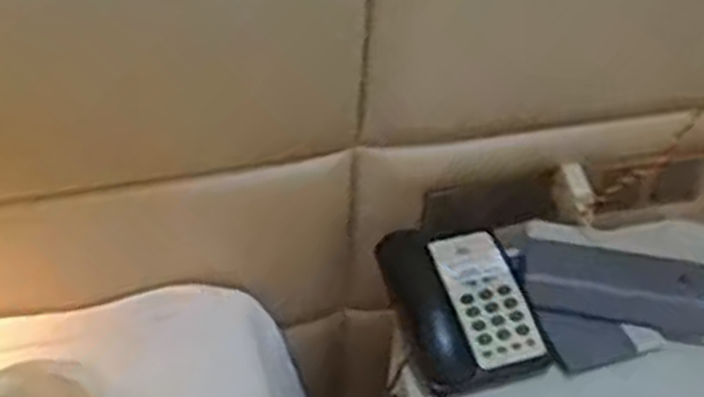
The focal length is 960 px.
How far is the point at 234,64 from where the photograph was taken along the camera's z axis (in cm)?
100.8

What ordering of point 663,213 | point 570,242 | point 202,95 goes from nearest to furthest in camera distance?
1. point 202,95
2. point 570,242
3. point 663,213

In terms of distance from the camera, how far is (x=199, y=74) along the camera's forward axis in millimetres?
1007

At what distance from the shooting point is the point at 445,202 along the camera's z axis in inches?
47.83

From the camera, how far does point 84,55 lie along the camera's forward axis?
0.97 metres

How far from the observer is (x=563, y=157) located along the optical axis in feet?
4.05

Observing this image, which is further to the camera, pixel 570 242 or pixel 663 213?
pixel 663 213

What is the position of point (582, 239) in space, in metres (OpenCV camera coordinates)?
(0.277, 0.049, 1.138)

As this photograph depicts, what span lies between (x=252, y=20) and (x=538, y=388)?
1.638ft

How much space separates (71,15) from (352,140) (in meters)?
0.33

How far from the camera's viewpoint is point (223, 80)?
101.6cm

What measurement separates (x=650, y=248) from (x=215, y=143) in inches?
20.85

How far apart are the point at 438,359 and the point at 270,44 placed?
38.1cm

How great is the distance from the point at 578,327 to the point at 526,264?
92 mm

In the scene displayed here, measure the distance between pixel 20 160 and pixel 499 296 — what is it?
537 mm

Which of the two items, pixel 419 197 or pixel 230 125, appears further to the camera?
pixel 419 197

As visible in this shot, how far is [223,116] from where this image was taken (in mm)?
1040

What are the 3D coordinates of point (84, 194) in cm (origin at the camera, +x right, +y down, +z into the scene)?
(-29.1, -0.4, 105.3)

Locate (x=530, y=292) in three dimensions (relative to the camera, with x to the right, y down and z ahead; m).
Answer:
(0.203, 0.107, 1.086)

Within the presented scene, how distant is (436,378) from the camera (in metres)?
1.02

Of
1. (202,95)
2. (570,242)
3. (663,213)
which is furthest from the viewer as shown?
(663,213)

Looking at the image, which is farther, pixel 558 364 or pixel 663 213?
pixel 663 213

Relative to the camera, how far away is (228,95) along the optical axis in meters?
1.03
